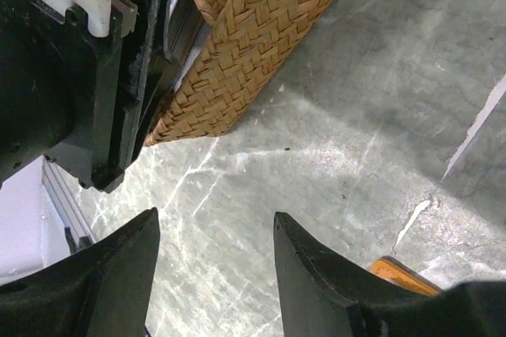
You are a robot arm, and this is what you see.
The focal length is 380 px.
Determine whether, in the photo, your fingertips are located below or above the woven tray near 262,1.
Below

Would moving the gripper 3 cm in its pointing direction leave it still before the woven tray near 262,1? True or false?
True

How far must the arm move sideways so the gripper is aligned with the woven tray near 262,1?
20 mm right

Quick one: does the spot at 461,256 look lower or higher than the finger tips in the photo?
Lower

